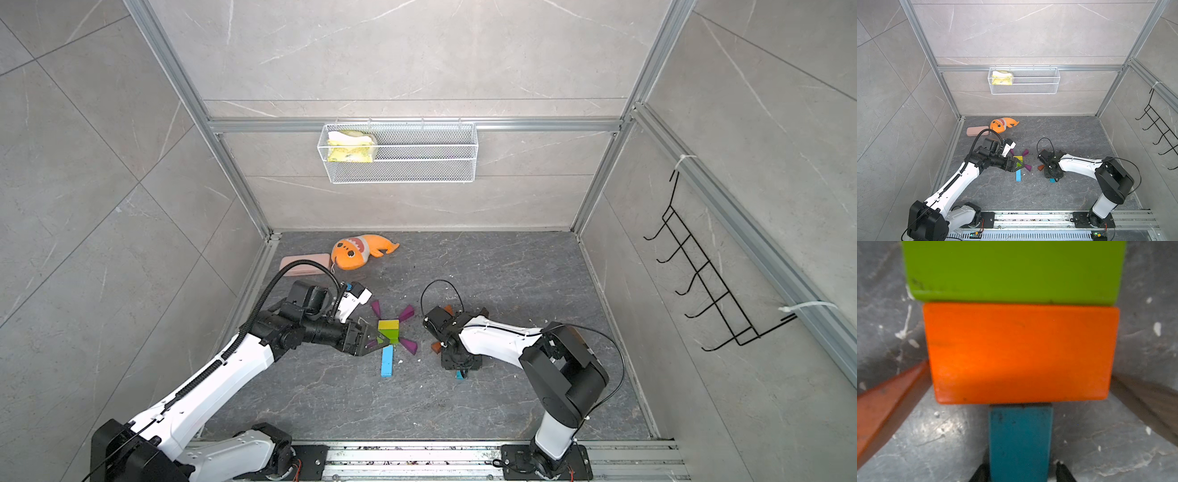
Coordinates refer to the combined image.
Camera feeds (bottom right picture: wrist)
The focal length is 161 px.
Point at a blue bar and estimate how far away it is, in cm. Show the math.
Pixel: (1019, 447)
Endpoints: (989, 463), (1049, 463)
Size in the image = 1049 - 989 = 60 px
Real size: about 2.9 cm
Depth = focal length * real size / size in the image = 161 * 2.9 / 60 = 7.8 cm
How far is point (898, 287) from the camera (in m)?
0.068
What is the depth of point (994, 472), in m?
0.077
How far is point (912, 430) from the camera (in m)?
0.084
